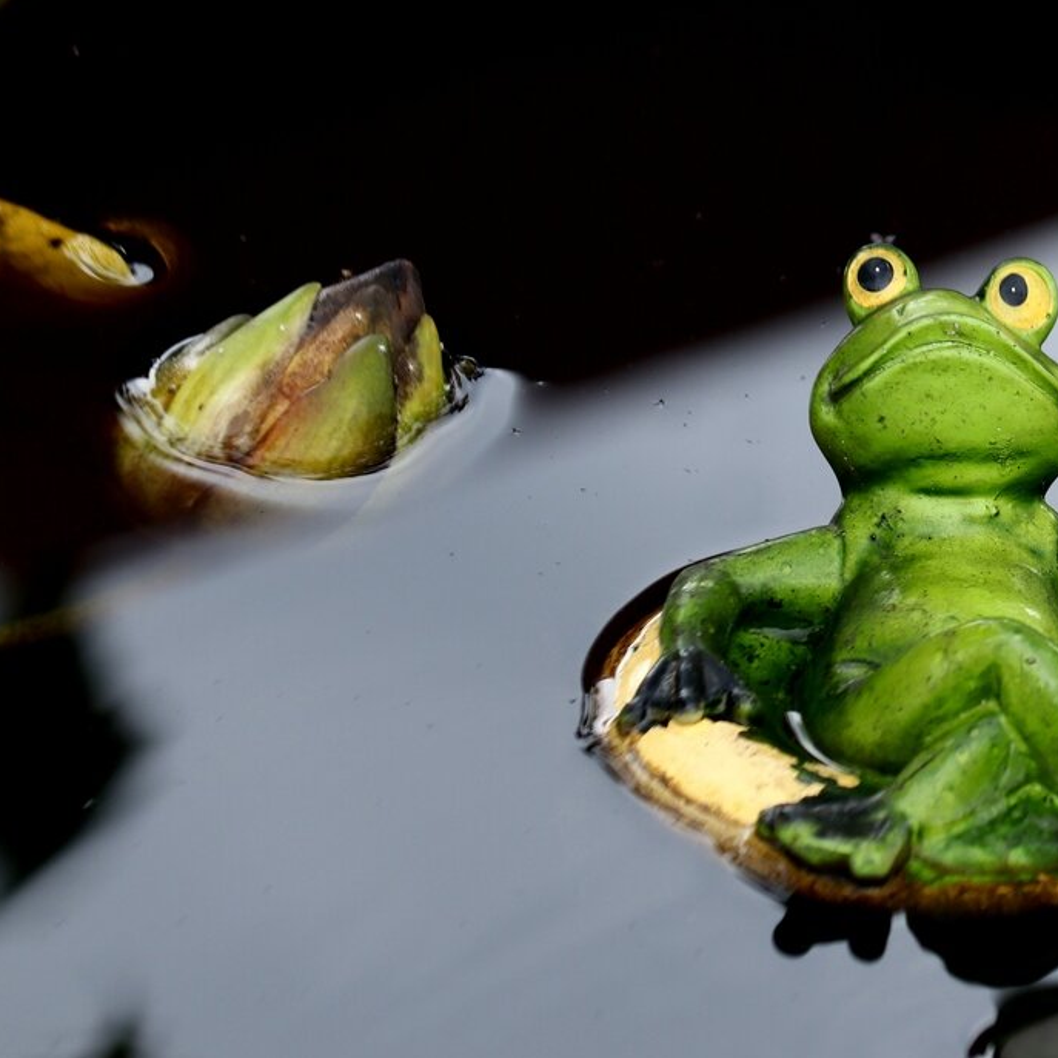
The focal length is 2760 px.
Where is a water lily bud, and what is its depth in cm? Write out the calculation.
Location: (291, 388)
Edge pixels: (122, 451), (439, 341)
Size in the image = sqrt((439 - 122)^2 + (451 - 341)^2) = 336 px
True size: about 7.7 cm
Depth = focal length * true size / size in the image = 2760 * 7.7 / 336 = 63.2 cm
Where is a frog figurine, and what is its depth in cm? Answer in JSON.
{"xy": [966, 621], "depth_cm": 50.7}
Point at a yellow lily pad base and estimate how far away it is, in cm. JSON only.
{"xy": [772, 775], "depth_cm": 51.8}
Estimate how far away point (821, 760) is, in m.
0.525
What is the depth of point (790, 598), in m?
0.539
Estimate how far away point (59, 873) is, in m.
0.530
